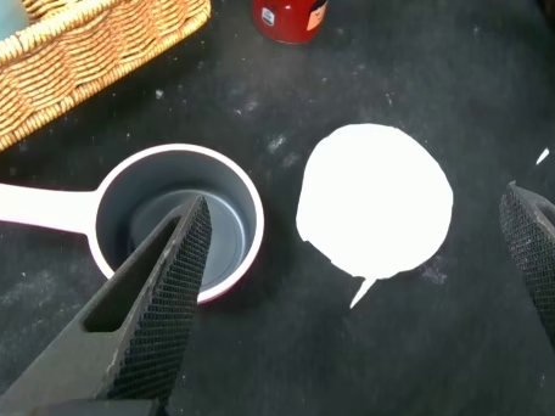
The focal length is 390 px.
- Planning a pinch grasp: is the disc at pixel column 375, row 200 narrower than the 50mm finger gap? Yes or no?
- No
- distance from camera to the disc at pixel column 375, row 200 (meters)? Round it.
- About 0.26m
